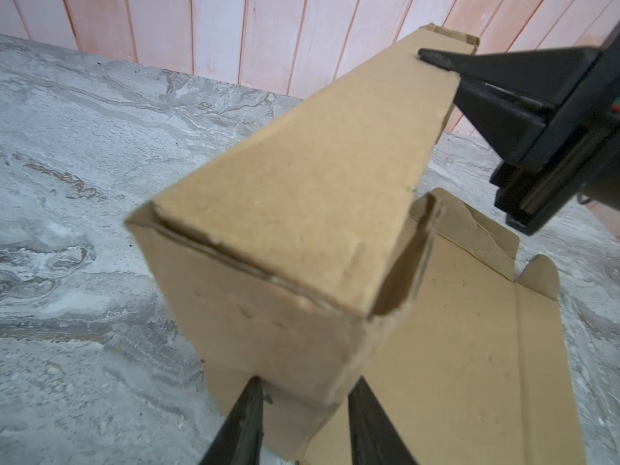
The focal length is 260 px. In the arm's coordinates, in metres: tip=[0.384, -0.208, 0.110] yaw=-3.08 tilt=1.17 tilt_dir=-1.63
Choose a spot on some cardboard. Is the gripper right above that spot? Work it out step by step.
Cardboard: at (344, 146)
Going straight down, the gripper lands at: (261, 426)
Gap right in the picture ≈ -0.005 m, ignoring height (the point only appears right of the landing spot because of the viewpoint)
Gap up in the picture ≈ 0.046 m
Picture right, in the arm's axes = (cos(yaw), sin(yaw)) = (cos(-3.08), sin(-3.08)) = (-0.998, -0.062)
Picture up, in the arm's axes = (-sin(yaw), cos(yaw)) = (0.062, -0.998)
Move = gap right × picture right + gap up × picture up = -0.005 × (-0.998, -0.062) + 0.046 × (0.062, -0.998) = (0.008, -0.046) m
Goal = tip + move = (0.384, -0.208) + (0.008, -0.046) = (0.392, -0.254) m
Length of the move = √(0.008² + (-0.046)²) = 0.047 m
Lined up (within 0.02 m)? 0.047 ≥ 0.02, so no
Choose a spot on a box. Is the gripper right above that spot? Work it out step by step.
Box: at (468, 373)
Going straight down, the gripper lands at: (261, 426)
Gap right in the picture ≈ 0.172 m
Gap up in the picture ≈ 0.037 m
Picture right, in the arm's axes = (cos(yaw), sin(yaw)) = (cos(-3.08), sin(-3.08)) = (-0.998, -0.062)
Picture up, in the arm's axes = (-sin(yaw), cos(yaw)) = (0.062, -0.998)
Move = gap right × picture right + gap up × picture up = 0.172 × (-0.998, -0.062) + 0.037 × (0.062, -0.998) = (-0.169, -0.048) m
Goal = tip + move = (0.384, -0.208) + (-0.169, -0.048) = (0.215, -0.256) m
Length of the move = √((-0.169)² + (-0.048)²) = 0.176 m
Lined up (within 0.02 m)? 0.176 ≥ 0.02, so no
